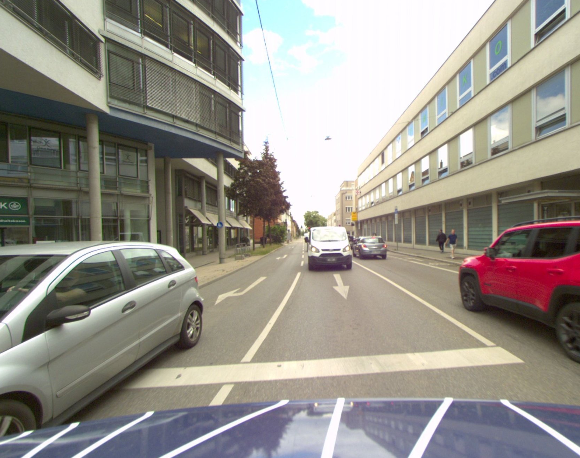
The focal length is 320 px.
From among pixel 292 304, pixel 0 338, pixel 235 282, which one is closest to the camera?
pixel 0 338

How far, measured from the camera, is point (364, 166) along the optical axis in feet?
166

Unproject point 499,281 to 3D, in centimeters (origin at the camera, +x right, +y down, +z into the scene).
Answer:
(330, 82, 450)

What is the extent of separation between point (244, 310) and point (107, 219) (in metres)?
12.8

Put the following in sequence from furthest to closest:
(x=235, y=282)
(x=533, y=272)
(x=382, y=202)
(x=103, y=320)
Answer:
(x=382, y=202), (x=235, y=282), (x=533, y=272), (x=103, y=320)

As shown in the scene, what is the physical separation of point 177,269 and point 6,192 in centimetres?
1428

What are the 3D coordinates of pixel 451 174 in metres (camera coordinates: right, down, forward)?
(11.05, -3.72, 20.26)

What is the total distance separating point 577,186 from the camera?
41.4 feet

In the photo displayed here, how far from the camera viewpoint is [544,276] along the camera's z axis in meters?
3.59

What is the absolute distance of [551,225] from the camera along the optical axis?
1266cm

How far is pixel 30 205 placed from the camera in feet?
51.2

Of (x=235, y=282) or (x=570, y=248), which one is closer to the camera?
(x=570, y=248)

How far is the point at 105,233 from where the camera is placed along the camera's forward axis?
18.0m

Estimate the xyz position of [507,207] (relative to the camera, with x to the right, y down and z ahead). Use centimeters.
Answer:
(1159, -115, 1525)

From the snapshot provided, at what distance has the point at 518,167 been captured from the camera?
13079 mm

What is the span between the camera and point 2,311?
385cm

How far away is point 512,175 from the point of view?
13501mm

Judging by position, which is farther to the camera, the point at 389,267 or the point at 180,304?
the point at 389,267

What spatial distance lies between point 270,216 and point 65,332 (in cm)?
3651

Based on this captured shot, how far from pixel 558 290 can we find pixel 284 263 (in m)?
17.1

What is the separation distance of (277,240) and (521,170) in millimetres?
42458

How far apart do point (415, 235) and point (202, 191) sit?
20255 millimetres

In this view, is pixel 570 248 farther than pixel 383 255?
No
